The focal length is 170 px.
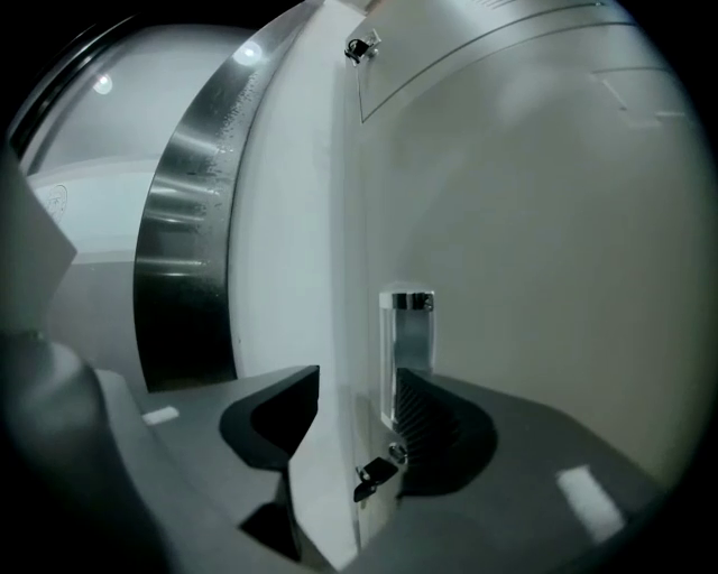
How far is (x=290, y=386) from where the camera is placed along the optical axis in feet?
0.213
